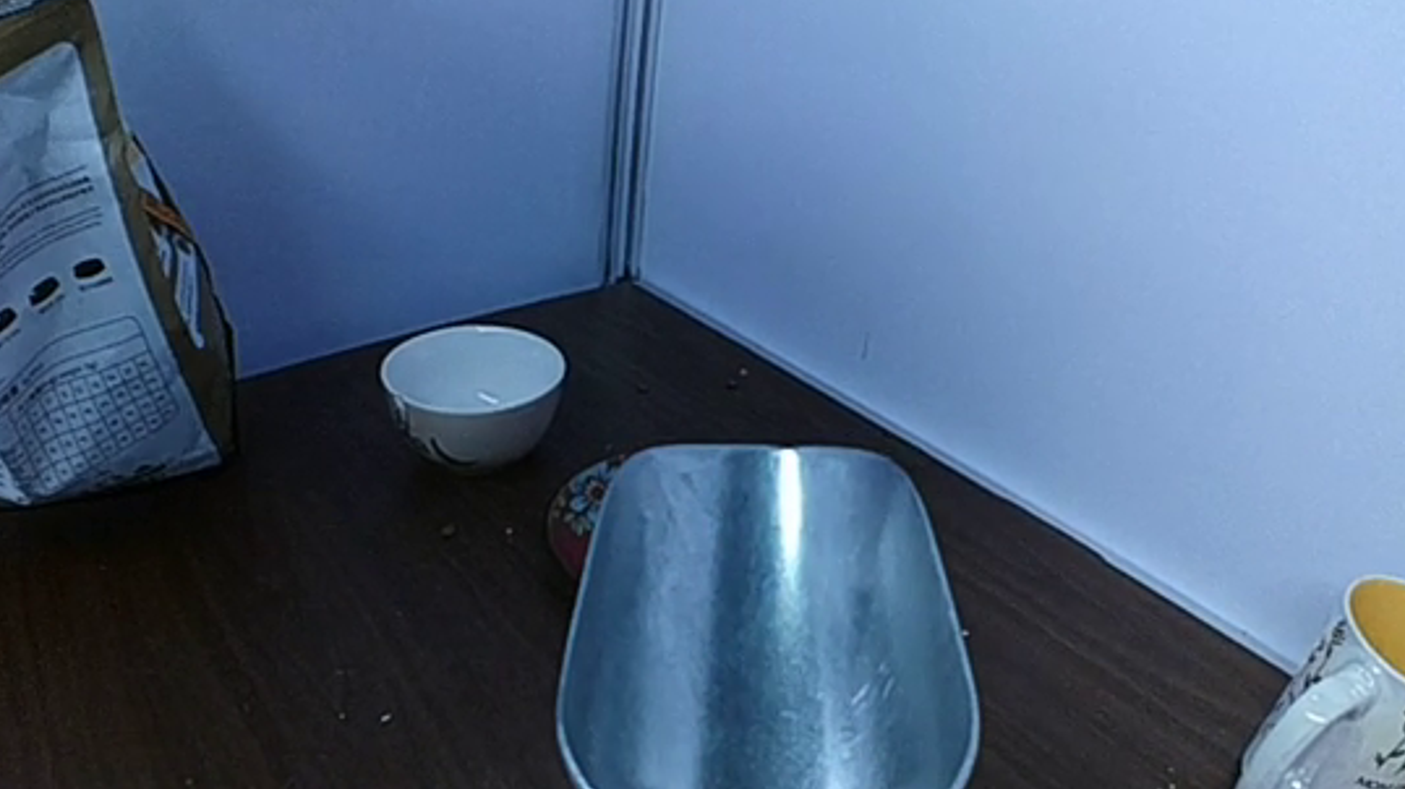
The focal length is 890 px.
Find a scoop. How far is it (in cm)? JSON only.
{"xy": [771, 693], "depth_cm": 13.5}
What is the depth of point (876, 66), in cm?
61.7
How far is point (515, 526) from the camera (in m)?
0.510
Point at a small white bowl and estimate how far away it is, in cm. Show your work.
Pixel: (497, 367)
Opposite edges: (387, 398), (557, 398)
Span in the image = 557 − 387 = 170 px
Physical span ≈ 10.2 cm
Depth = focal length × physical span / span in the image = 890 × 10.2 / 170 = 53.4 cm
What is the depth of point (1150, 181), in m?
0.494
